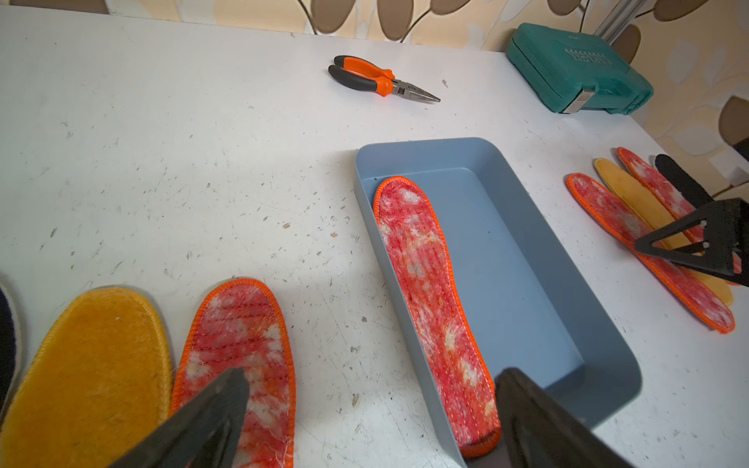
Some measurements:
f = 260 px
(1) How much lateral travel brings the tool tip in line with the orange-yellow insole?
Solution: 7.0 in left
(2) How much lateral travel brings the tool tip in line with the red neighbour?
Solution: 3.8 in left
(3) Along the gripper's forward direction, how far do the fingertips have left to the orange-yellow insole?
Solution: 1.8 in
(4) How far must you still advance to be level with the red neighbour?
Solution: 2.8 in
